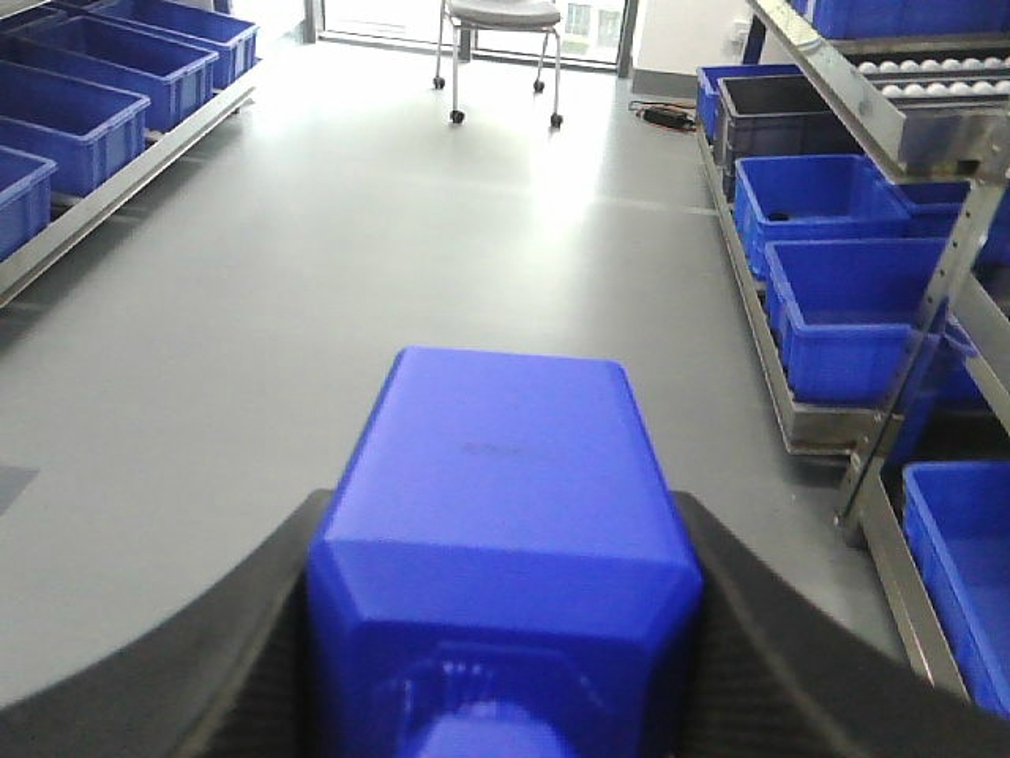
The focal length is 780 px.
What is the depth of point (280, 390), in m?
1.76
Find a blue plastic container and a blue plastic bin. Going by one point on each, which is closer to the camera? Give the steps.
Blue plastic container: pixel (507, 577), depth: about 8.9 cm
Blue plastic bin: pixel (103, 142), depth: about 199.6 cm
Comparison: 8.9 < 199.6
Closer to the camera: blue plastic container
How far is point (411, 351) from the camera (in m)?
0.16
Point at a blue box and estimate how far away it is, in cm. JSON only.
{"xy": [26, 172], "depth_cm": 178.7}
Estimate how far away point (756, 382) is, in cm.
189.4
